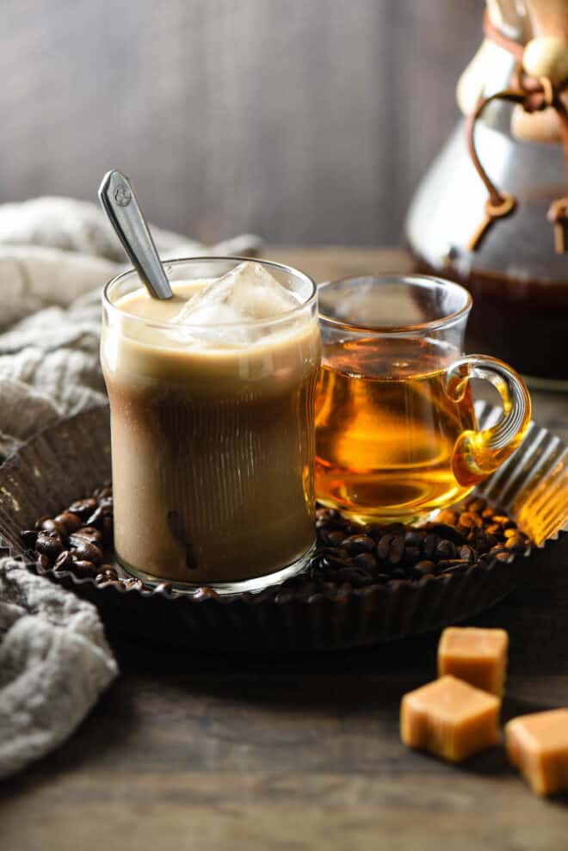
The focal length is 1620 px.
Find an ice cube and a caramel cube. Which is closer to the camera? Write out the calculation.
Ice cube: pixel (238, 299), depth ≈ 54.6 cm
Caramel cube: pixel (449, 718), depth ≈ 48.3 cm
Comparison: 48.3 < 54.6
Closer to the camera: caramel cube
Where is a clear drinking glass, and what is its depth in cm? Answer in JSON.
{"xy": [212, 435], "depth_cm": 54.3}
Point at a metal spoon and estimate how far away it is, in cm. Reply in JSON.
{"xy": [133, 231], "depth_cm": 54.5}
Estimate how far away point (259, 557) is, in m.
0.560
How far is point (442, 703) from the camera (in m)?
0.490
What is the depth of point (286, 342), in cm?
54.4
